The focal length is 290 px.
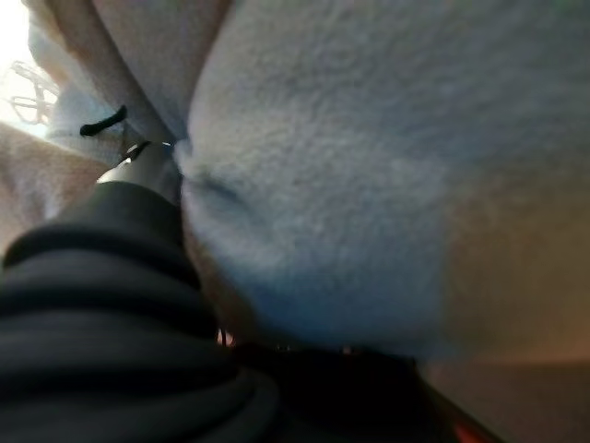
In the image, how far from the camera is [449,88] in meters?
0.047

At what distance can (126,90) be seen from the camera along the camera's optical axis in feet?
0.295

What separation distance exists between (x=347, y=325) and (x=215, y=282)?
0.111ft

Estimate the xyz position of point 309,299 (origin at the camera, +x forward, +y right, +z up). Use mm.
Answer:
(65, 8, -22)

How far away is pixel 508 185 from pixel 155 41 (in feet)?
0.274

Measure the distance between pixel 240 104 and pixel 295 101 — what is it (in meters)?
0.015

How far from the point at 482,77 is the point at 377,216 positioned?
27mm

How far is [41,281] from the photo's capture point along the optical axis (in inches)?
1.73

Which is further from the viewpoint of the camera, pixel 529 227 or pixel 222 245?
pixel 222 245

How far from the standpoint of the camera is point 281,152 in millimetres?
62

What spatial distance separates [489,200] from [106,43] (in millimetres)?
101

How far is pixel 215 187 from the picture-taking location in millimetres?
74

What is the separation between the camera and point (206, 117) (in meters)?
0.076

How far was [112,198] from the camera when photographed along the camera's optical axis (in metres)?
0.060

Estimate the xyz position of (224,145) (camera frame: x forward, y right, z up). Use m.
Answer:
(0.070, -0.012, 0.014)

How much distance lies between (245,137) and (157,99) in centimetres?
3.8

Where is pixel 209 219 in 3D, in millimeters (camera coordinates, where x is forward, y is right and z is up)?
(75, -17, -4)

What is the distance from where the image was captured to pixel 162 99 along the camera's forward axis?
0.282 ft

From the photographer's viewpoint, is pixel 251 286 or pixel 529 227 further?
pixel 251 286

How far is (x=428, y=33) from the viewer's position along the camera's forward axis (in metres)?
0.046
